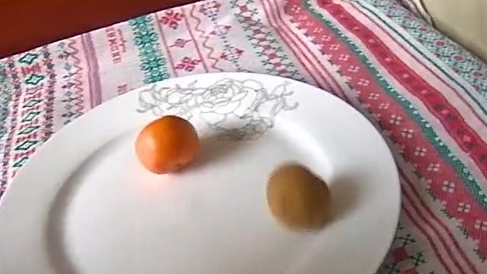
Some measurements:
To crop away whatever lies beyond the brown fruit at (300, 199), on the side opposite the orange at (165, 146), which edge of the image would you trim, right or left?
right
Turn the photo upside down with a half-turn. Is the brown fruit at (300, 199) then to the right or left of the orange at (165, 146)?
left
